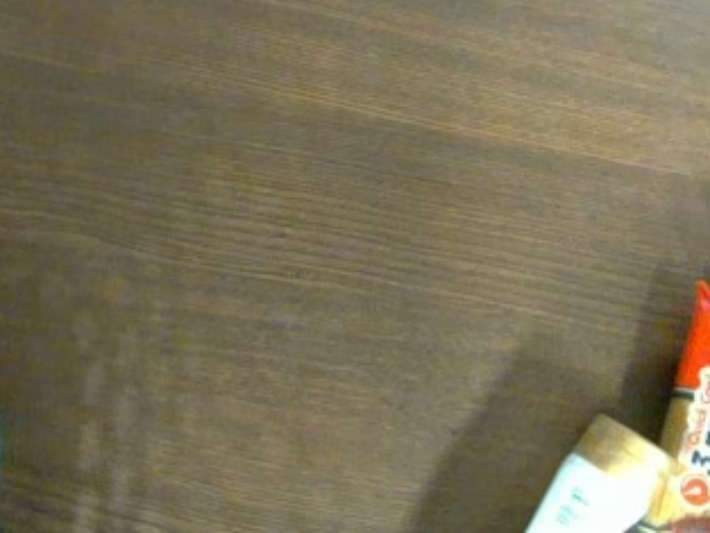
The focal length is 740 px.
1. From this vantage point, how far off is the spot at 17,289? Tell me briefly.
About 42 cm from the camera.
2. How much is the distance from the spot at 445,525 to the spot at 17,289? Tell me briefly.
Approximately 28 cm.
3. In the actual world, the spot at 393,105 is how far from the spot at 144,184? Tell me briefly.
Somewhere around 15 cm.
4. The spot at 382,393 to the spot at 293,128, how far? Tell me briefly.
I'd say 17 cm.
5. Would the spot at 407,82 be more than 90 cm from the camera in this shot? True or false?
False.
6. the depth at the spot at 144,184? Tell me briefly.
43 cm.
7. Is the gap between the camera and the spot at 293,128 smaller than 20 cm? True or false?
False.
